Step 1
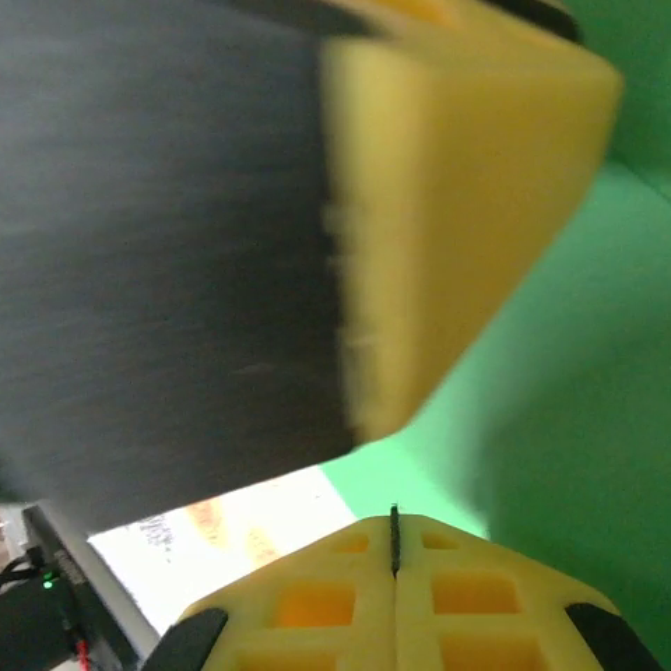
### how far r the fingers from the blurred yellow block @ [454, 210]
72 millimeters.

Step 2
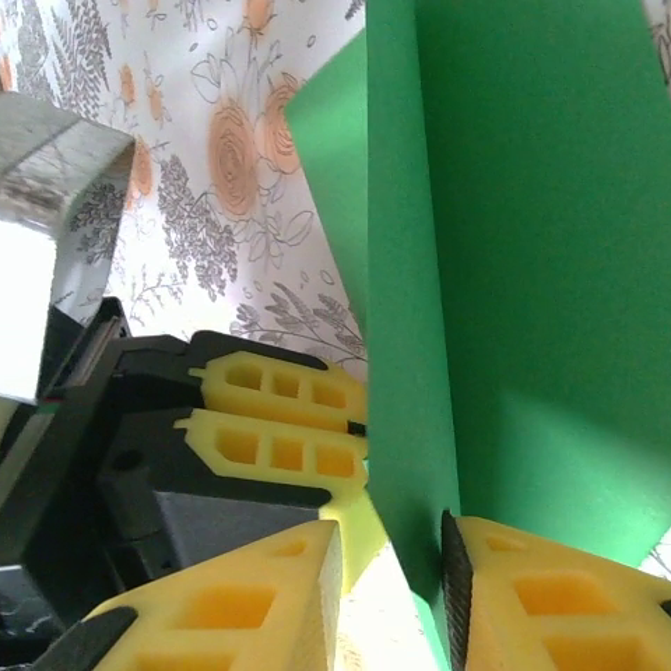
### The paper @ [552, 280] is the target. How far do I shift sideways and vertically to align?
31 millimeters to the right and 36 millimeters up.

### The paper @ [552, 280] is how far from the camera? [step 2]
106 millimeters.

